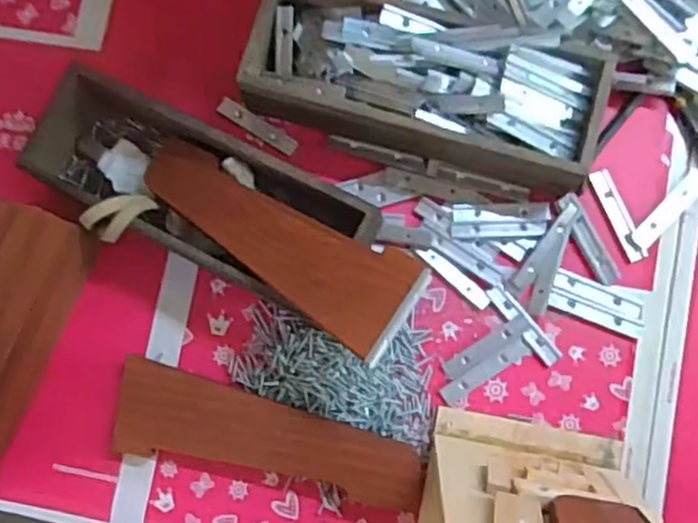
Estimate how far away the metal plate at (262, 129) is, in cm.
60.0
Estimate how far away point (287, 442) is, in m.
0.550
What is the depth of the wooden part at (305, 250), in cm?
51.8
